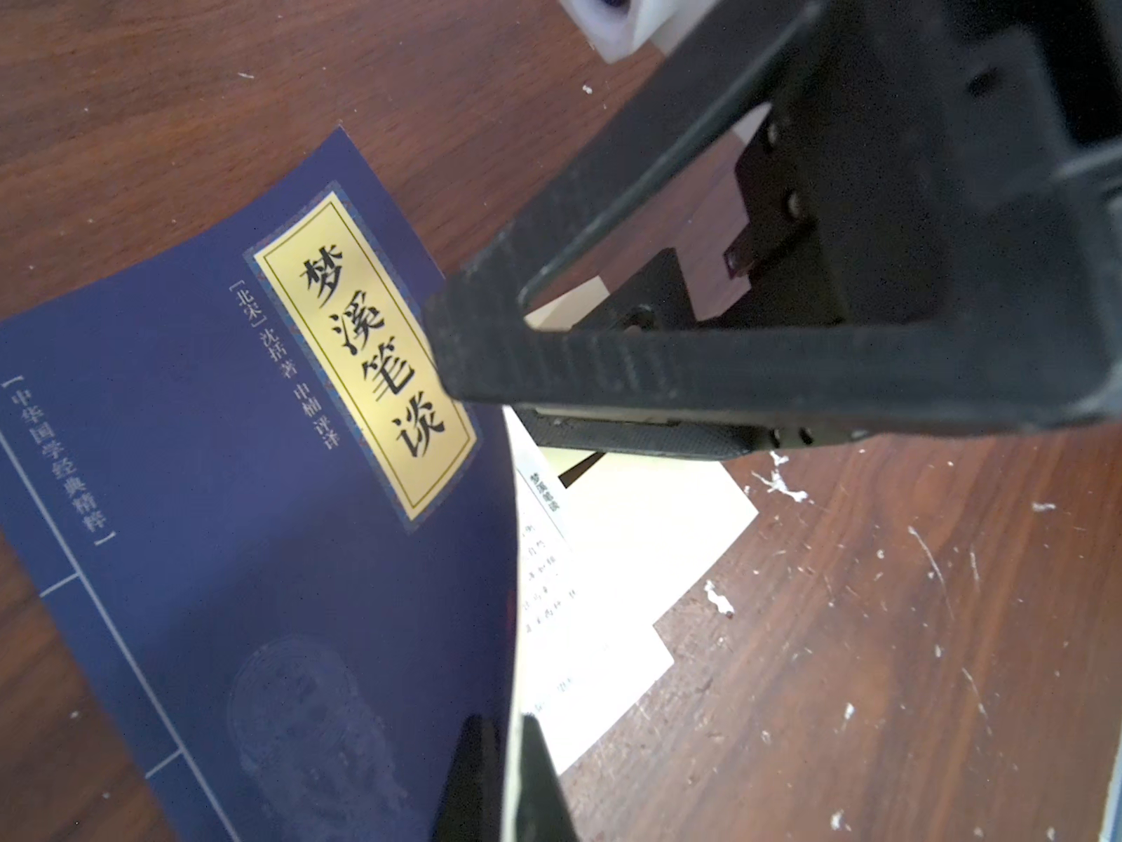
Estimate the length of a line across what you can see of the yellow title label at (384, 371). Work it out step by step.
Physical size ≈ 9.8 cm
Edge pixels: (296, 223), (449, 480)
Size in the image = √((449 - 296)² + (480 - 223)²) = 299 px
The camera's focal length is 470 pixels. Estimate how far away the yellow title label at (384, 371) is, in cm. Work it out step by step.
Distance from the camera = focal length × physical size / size in the image = 470 × 9.8 / 299 = 15.4 cm
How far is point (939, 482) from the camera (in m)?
0.22
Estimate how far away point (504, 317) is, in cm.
7.5
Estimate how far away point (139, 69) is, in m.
0.16
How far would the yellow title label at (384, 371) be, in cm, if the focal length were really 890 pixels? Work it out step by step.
Distance from the camera = focal length × physical size / size in the image = 890 × 9.8 / 299 = 29.2 cm
